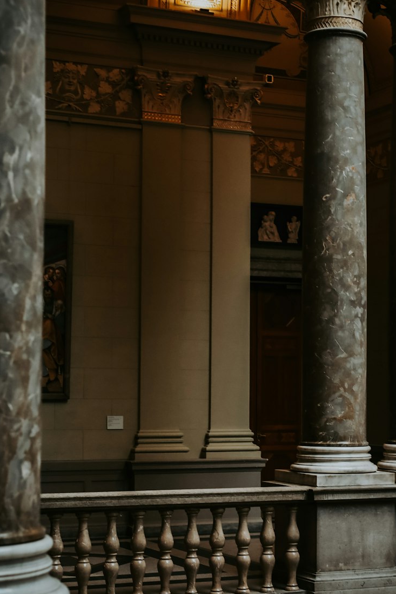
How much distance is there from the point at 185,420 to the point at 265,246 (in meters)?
3.17

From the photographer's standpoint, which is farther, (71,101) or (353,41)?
(71,101)

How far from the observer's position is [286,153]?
1435 centimetres

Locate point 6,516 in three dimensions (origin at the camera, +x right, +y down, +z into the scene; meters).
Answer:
(-0.68, 0.78, 3.65)

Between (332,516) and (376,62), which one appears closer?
(332,516)

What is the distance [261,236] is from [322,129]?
606 centimetres

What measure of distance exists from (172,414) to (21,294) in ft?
26.1

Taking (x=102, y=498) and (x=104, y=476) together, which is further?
(x=104, y=476)

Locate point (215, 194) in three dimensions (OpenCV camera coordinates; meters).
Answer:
(0.20, -1.20, 11.95)

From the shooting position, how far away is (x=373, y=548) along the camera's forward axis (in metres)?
7.59

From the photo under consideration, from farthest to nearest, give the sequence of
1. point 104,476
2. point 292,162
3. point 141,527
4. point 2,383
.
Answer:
point 292,162, point 104,476, point 141,527, point 2,383

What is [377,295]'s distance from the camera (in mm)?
15179

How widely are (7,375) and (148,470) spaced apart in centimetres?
781

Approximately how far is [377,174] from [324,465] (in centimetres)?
826

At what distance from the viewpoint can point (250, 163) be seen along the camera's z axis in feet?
41.4

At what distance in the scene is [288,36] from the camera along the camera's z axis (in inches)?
580

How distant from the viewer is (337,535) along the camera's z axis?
745 centimetres

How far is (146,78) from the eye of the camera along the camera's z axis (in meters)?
11.6

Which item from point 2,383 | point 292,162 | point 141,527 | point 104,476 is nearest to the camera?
point 2,383

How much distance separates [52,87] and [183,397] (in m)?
3.79

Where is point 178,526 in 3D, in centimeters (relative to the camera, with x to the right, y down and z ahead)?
(-22, 248, 1110)

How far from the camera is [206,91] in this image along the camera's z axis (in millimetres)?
11924

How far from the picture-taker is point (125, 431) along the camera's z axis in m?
11.5
